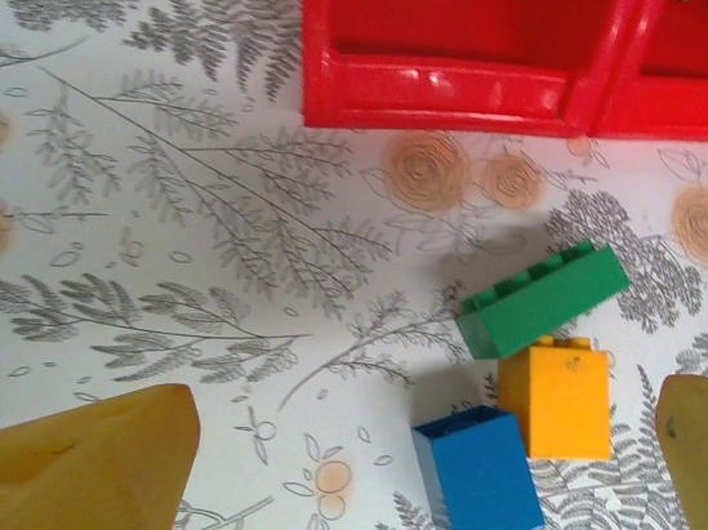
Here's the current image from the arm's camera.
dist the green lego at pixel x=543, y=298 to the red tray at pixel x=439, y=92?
8.8 centimetres.
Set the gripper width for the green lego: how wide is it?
2.6 centimetres.
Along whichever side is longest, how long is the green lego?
6.9 centimetres.
